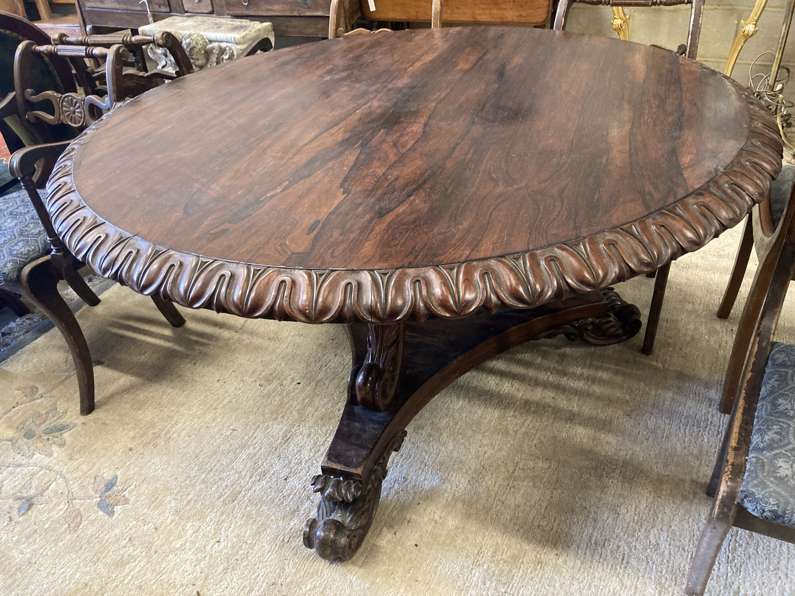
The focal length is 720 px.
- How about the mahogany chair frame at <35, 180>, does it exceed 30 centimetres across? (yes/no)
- yes
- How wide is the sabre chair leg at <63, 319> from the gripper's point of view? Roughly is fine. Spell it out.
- four centimetres
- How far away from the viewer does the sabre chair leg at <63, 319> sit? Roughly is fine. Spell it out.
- one hundred sixty centimetres
